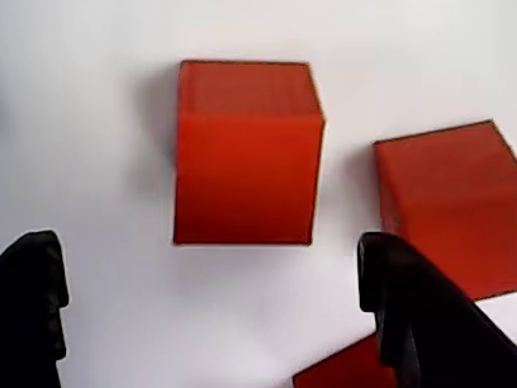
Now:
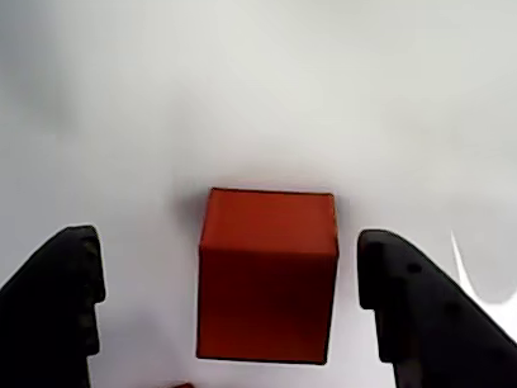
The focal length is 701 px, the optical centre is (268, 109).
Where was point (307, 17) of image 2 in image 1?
out of view
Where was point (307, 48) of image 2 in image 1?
out of view
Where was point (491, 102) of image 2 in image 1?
out of view
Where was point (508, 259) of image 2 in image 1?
out of view
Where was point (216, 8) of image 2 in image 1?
out of view
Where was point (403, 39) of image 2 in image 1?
out of view
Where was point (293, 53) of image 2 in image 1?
out of view
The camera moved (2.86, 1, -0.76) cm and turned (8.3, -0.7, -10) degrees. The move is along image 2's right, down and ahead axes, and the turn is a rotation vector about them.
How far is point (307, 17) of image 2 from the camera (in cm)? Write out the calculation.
Same point in image 1: out of view, so can't triangulate
Depth by eye ≈ 10.9 cm
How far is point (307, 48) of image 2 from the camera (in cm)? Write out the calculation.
Same point in image 1: out of view, so can't triangulate
Depth by eye ≈ 11.0 cm
